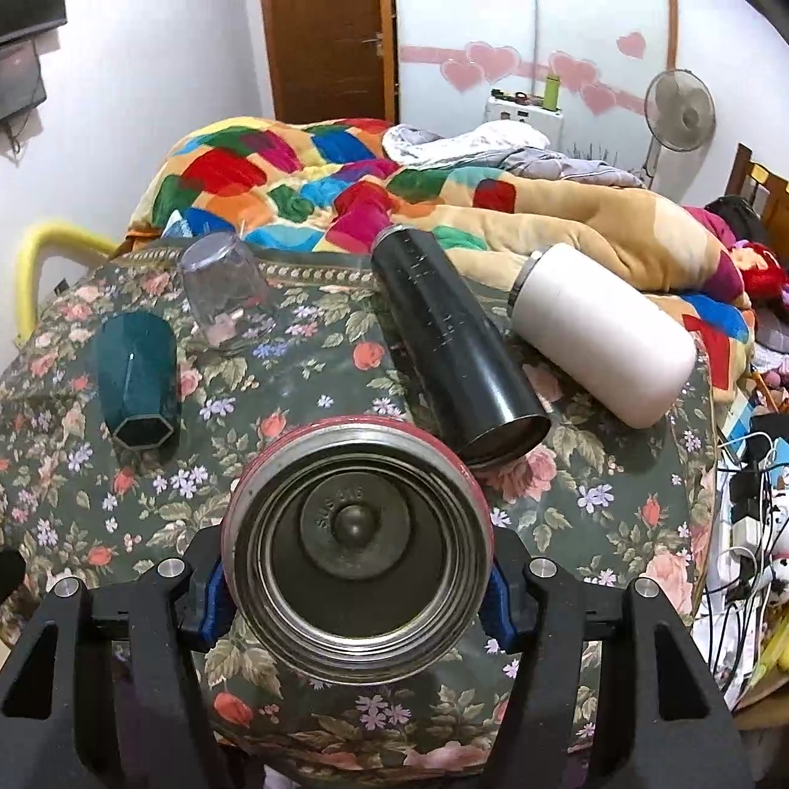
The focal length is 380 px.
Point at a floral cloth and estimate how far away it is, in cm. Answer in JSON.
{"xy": [611, 499], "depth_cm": 19.8}
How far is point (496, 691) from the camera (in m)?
0.14
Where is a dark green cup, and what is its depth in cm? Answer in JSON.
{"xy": [136, 354], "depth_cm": 22.9}
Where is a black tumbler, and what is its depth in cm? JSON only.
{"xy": [490, 414], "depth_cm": 18.1}
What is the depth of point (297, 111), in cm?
208.7
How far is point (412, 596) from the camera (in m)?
0.08
